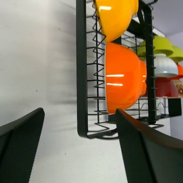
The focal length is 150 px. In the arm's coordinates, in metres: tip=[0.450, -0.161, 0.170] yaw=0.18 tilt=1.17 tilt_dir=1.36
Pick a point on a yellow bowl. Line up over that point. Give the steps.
Yellow bowl: pixel (114, 15)
Spot straight below the gripper: (22, 111)
Error right in the picture ≈ 0.062 m
Error up in the picture ≈ 0.133 m
Picture right, in the arm's axes = (cos(yaw), sin(yaw)) = (cos(0.18), sin(0.18)) = (0.984, 0.179)
Picture up, in the arm's axes = (-sin(yaw), cos(yaw)) = (-0.179, 0.984)
Move = error right * picture right + error up * picture up = 0.062 * (0.984, 0.179) + 0.133 * (-0.179, 0.984) = (0.037, 0.142) m
Goal = tip + move = (0.450, -0.161) + (0.037, 0.142) = (0.487, -0.019) m
Length of the move = sqrt(0.037^2 + 0.142^2) = 0.147 m
Already lined up (within 0.02 m)? 0.147 >= 0.02, so no
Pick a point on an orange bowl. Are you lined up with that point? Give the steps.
Orange bowl: pixel (122, 82)
Spot straight below the gripper: (22, 111)
Error right in the picture ≈ 0.073 m
Error up in the picture ≈ 0.041 m
Picture right, in the arm's axes = (cos(yaw), sin(yaw)) = (cos(0.18), sin(0.18)) = (0.984, 0.179)
Picture up, in the arm's axes = (-sin(yaw), cos(yaw)) = (-0.179, 0.984)
Move = error right * picture right + error up * picture up = 0.073 * (0.984, 0.179) + 0.041 * (-0.179, 0.984) = (0.064, 0.053) m
Goal = tip + move = (0.450, -0.161) + (0.064, 0.053) = (0.514, -0.108) m
Length of the move = sqrt(0.064^2 + 0.053^2) = 0.083 m
Lined up (within 0.02 m)? 0.083 >= 0.02, so no
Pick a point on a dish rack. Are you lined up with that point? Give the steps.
Dish rack: pixel (80, 69)
Spot straight below the gripper: (22, 111)
Error right in the picture ≈ 0.028 m
Error up in the picture ≈ 0.056 m
Picture right, in the arm's axes = (cos(yaw), sin(yaw)) = (cos(0.18), sin(0.18)) = (0.984, 0.179)
Picture up, in the arm's axes = (-sin(yaw), cos(yaw)) = (-0.179, 0.984)
Move = error right * picture right + error up * picture up = 0.028 * (0.984, 0.179) + 0.056 * (-0.179, 0.984) = (0.018, 0.060) m
Goal = tip + move = (0.450, -0.161) + (0.018, 0.060) = (0.468, -0.101) m
Length of the move = sqrt(0.018^2 + 0.060^2) = 0.063 m
Lined up (within 0.02 m)? 0.063 >= 0.02, so no
